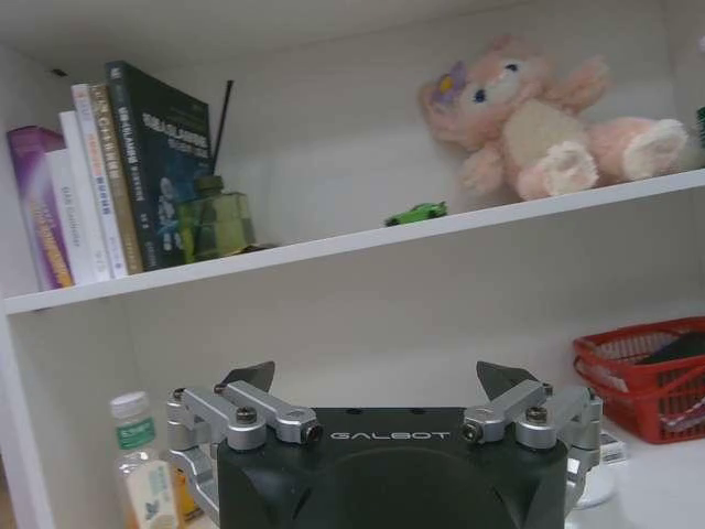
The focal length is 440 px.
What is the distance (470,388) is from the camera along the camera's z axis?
0.727 meters

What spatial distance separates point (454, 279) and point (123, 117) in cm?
52.5

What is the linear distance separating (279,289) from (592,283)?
0.520m

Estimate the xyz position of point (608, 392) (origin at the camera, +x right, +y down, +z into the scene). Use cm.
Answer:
(36.7, 17.7, 62.0)

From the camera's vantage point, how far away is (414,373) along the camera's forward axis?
726mm

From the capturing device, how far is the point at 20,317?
19.59 inches

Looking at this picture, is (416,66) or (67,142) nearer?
(67,142)

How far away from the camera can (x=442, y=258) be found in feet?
2.344

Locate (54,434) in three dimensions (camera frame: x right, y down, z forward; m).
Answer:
(-0.360, 0.198, 0.517)

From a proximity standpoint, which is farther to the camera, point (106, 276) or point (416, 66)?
point (416, 66)

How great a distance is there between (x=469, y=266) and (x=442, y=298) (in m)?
0.069

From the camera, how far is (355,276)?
0.716 m

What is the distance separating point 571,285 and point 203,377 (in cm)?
63.3

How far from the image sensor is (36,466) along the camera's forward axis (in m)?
0.487

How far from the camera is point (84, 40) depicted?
1.889 ft

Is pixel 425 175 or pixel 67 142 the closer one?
pixel 67 142

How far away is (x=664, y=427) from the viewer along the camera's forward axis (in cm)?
56.3

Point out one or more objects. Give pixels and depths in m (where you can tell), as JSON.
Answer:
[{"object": "tiny green toy car", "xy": [418, 213]}, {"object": "green-capped bottle", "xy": [138, 464], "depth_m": 0.502}]
